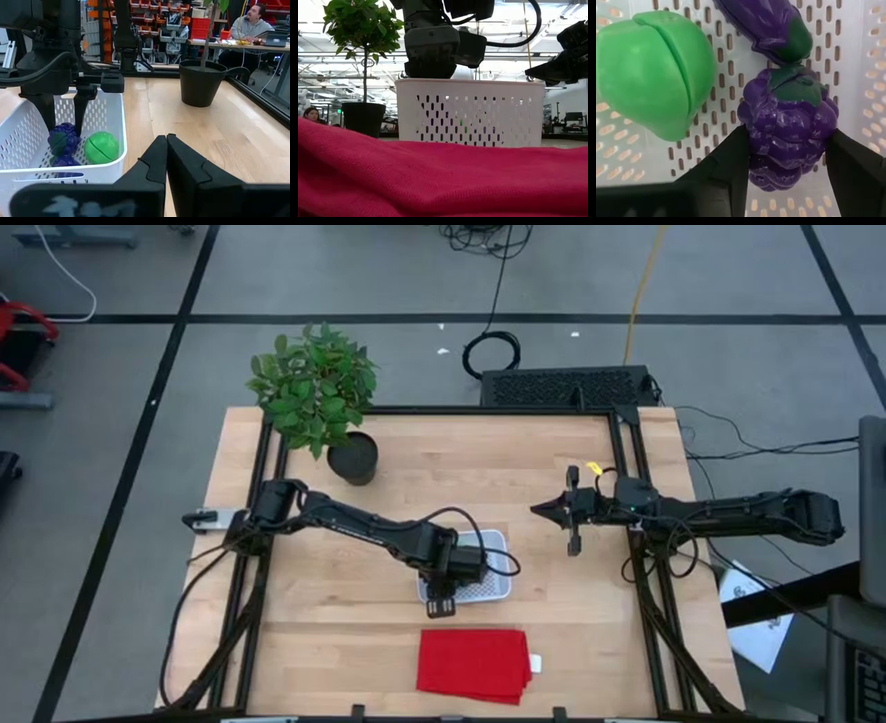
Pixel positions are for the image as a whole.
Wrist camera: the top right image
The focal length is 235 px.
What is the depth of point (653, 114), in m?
0.083
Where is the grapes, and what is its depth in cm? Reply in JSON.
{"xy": [788, 131], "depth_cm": 8.1}
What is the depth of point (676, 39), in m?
0.082
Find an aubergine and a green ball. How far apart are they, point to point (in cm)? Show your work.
Aubergine: pixel (755, 11), depth ≈ 9.0 cm
Green ball: pixel (653, 73), depth ≈ 7.7 cm
Gap in the image plane ≈ 4.1 cm
Depth gap = 9.0 - 7.7 = 1.3 cm
Distance = √(gap in the image plane² + depth gap²) = √(4.1² + 1.3²) = 4.3 cm
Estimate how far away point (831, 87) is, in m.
0.126
